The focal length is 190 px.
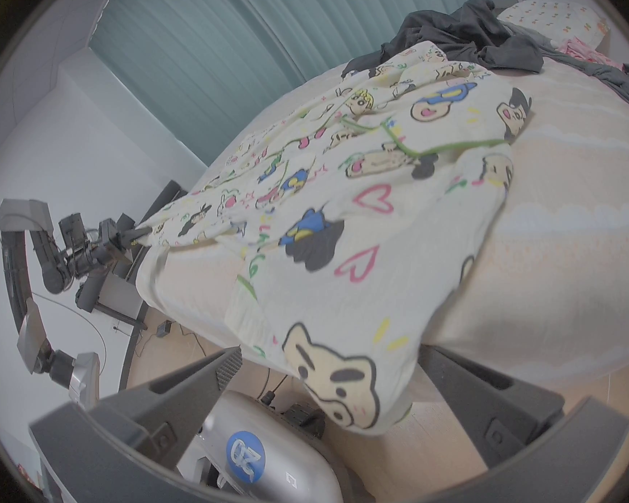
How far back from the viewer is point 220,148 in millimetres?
1961

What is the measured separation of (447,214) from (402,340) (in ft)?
0.19

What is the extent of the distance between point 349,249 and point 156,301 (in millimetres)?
513

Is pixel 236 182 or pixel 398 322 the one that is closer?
pixel 398 322

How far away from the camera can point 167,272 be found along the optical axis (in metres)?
0.30

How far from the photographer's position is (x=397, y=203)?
0.283 ft

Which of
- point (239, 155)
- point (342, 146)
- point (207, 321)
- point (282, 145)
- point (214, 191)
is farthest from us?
point (239, 155)

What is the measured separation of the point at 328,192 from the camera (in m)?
0.12

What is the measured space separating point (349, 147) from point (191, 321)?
302mm

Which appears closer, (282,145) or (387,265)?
(387,265)

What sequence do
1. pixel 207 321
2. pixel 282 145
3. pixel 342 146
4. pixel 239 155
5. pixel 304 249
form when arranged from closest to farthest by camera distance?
pixel 304 249 → pixel 342 146 → pixel 207 321 → pixel 282 145 → pixel 239 155

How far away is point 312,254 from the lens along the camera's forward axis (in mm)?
98

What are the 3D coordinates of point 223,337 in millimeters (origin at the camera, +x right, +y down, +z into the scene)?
(-110, 101, 200)

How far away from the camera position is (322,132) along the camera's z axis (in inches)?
7.99

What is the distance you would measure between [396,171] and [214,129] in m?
2.39

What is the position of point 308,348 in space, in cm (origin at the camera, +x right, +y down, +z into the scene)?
(-0.3, 4.1, 7.4)

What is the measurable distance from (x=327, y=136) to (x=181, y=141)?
105.13 inches

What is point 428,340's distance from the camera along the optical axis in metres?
0.07

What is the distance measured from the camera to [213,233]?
0.20m

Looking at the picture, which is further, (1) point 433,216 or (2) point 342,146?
(2) point 342,146

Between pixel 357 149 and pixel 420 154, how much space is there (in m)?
0.05

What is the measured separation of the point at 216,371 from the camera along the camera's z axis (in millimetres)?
65

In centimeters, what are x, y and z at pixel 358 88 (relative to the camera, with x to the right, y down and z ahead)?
(6.3, -24.7, 22.5)
